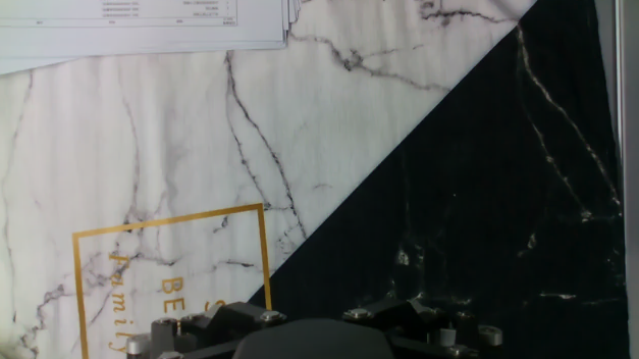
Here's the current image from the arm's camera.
Input: Find the distance between point (175, 51) and the camera.
Output: 0.424 meters.
Input: Find the distance between point (225, 135) and the camera.
Output: 0.426 meters.
Input: Using depth, how far is point (441, 197) from point (139, 32)?
Output: 0.316 meters.
Input: So how far away from us is point (139, 32) in this picture?
Output: 0.423 meters.
Input: what is distance between point (565, 298) and point (391, 26)
Output: 0.297 meters.
Input: Say the depth of point (391, 26).
Output: 0.425 meters.
Input: From point (225, 135), how far is point (175, 51)?
Output: 0.089 meters.
